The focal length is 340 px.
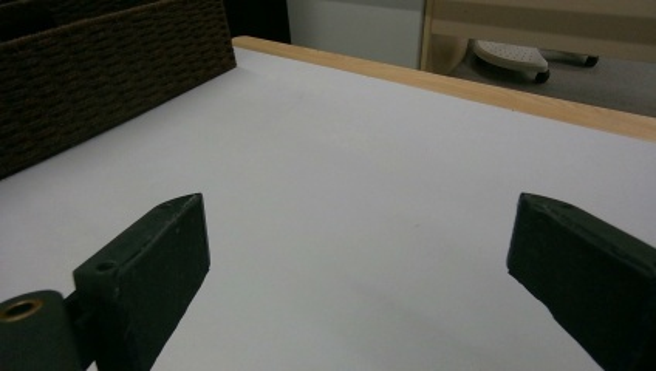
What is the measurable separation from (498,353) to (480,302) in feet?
0.106

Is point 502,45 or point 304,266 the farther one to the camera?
point 502,45

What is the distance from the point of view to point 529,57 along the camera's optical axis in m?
1.603

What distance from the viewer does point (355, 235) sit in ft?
0.888

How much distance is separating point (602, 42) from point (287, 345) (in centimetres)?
138.9

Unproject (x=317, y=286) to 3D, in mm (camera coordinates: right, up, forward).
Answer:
(-7, -72, 239)

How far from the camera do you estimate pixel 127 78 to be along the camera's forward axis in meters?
0.428

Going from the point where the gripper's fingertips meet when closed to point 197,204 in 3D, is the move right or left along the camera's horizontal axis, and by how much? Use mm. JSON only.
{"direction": "left", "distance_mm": 42}

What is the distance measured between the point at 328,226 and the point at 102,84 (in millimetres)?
342

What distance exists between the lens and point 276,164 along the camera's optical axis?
1.148 feet

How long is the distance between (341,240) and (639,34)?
1304 millimetres

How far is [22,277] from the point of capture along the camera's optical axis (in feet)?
0.874

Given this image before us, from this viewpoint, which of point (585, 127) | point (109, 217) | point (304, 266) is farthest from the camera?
point (585, 127)

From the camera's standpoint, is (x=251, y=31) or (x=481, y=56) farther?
(x=481, y=56)

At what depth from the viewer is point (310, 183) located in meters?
0.323

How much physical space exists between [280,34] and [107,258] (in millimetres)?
1423

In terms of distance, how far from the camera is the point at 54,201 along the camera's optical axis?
0.334 meters

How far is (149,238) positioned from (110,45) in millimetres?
440

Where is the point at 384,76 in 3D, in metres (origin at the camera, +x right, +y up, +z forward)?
(0.089, 0.169, 0.522)

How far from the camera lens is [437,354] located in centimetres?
19.7

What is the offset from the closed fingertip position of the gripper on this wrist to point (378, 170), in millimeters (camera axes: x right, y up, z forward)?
(41, 20, 216)

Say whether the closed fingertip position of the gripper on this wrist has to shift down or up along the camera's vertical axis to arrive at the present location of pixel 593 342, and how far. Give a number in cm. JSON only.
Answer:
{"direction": "down", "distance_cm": 2.7}

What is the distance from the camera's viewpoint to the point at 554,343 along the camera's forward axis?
0.640 feet

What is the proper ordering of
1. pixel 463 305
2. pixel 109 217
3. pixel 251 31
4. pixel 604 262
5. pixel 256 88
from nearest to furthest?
pixel 604 262, pixel 463 305, pixel 109 217, pixel 256 88, pixel 251 31

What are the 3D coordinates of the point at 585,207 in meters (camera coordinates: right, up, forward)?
(0.208, -0.018, 0.269)

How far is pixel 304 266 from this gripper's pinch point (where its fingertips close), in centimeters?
15.2
